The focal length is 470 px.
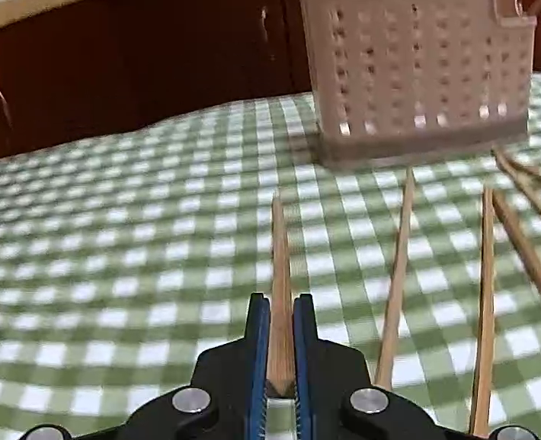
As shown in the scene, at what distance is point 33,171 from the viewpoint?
1.488 ft

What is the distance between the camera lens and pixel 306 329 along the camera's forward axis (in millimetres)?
107

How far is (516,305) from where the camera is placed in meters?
0.209

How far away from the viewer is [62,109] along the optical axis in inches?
29.69

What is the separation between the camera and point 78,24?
2.488ft

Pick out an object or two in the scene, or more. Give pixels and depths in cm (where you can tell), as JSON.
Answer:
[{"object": "chopstick", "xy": [280, 251]}, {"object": "caddy", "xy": [415, 67], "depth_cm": 31.3}]

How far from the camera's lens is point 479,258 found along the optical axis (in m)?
0.246

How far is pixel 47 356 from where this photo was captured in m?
0.220

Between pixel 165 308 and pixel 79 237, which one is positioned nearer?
pixel 165 308

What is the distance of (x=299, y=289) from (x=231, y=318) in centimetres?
4.0

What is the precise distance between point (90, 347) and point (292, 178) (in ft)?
0.646

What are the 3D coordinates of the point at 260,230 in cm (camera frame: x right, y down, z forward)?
(-0.7, 0.7, 30.2)

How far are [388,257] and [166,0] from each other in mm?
755

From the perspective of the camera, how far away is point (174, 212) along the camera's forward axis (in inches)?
13.23

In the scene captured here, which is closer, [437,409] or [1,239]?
[437,409]

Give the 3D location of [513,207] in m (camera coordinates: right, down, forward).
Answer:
(0.160, -0.007, 0.280)

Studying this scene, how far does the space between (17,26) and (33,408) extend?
66.3 centimetres

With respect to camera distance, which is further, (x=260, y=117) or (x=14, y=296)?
(x=260, y=117)
